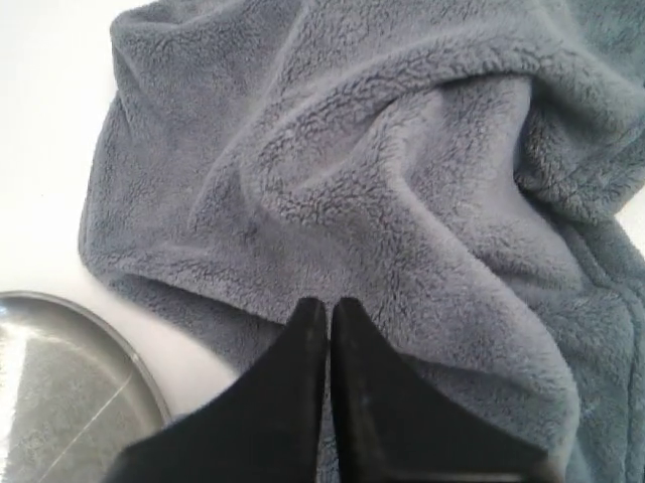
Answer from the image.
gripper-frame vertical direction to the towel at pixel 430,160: Up.
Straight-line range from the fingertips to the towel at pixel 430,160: 8.1 cm.
